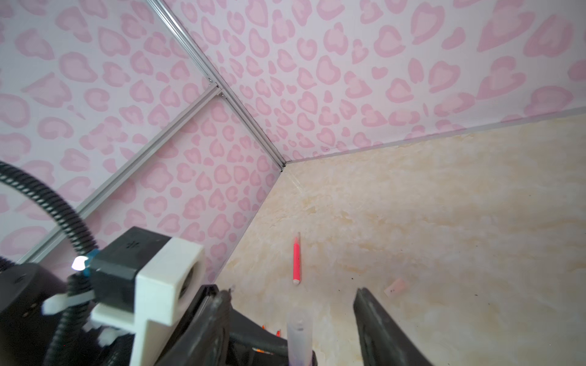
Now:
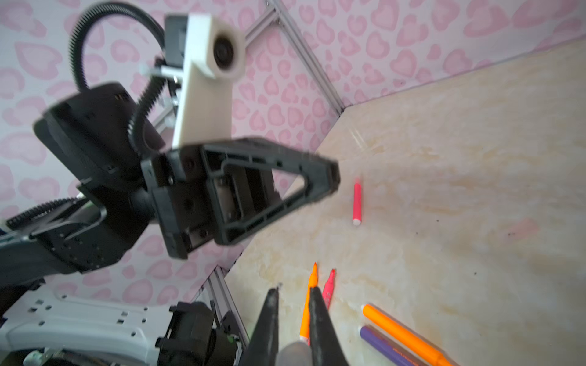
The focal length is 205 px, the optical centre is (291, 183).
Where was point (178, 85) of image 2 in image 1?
moved
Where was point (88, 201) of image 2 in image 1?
moved
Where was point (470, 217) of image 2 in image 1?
[371, 275]
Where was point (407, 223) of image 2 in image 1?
[332, 281]
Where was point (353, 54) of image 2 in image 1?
[288, 125]
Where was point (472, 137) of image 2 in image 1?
[371, 206]
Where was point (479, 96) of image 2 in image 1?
[375, 172]
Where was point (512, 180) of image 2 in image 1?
[393, 245]
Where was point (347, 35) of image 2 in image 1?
[281, 111]
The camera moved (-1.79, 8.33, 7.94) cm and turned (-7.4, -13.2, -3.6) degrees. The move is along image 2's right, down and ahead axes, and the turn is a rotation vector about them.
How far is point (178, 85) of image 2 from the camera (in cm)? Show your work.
Same point in image 1: it moved, so can't triangulate
Estimated depth ~ 15.1 cm
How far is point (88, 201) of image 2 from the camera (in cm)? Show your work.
Same point in image 1: it moved, so can't triangulate
Estimated depth ~ 18.0 cm
